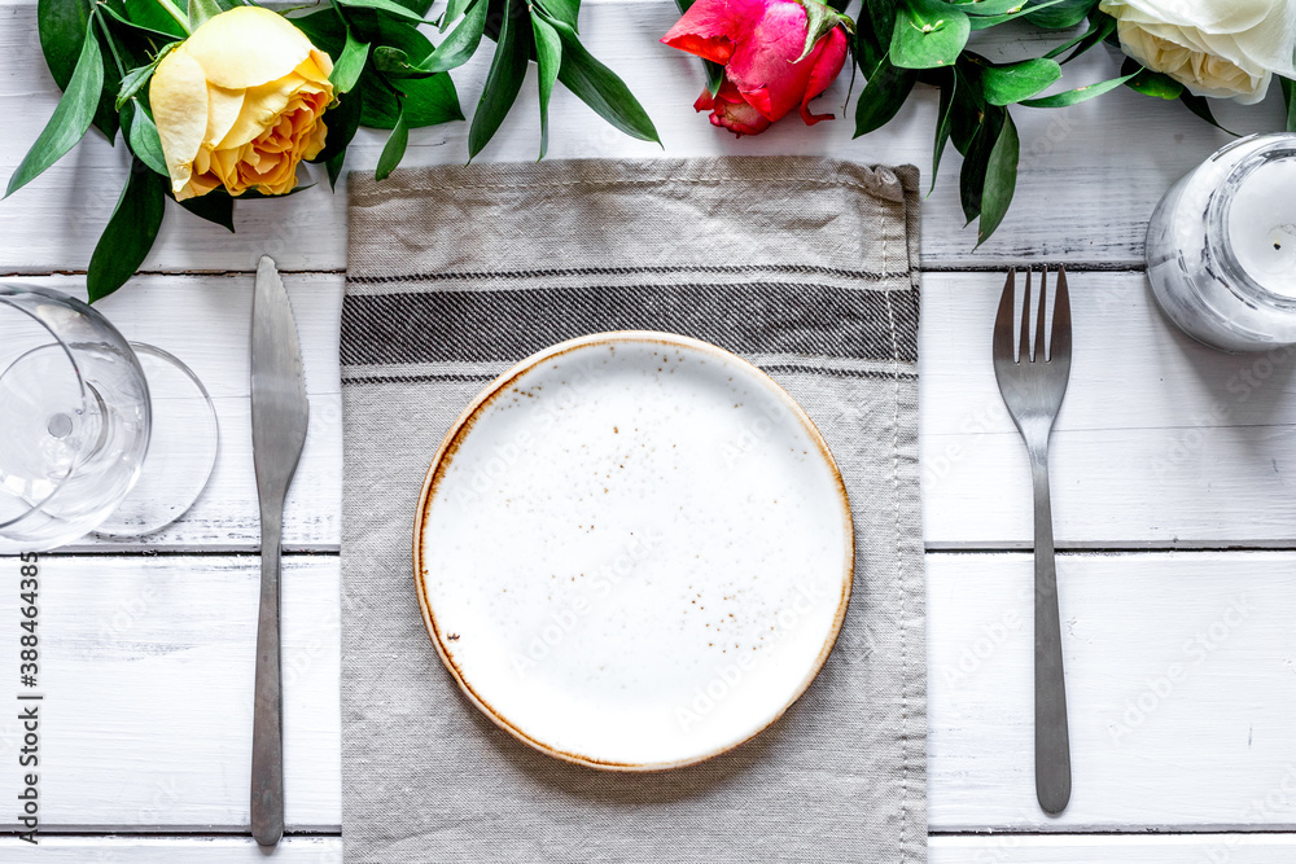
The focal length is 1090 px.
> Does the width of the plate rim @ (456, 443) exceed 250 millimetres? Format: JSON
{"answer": false}
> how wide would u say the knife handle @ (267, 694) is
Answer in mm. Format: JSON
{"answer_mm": 10}
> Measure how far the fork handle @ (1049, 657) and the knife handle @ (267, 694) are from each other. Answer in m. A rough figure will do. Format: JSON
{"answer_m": 0.30}
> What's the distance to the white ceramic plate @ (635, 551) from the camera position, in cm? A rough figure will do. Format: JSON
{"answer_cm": 42}
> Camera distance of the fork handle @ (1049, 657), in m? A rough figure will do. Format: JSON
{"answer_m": 0.42}
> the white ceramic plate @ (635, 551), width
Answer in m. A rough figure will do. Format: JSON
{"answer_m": 0.17}
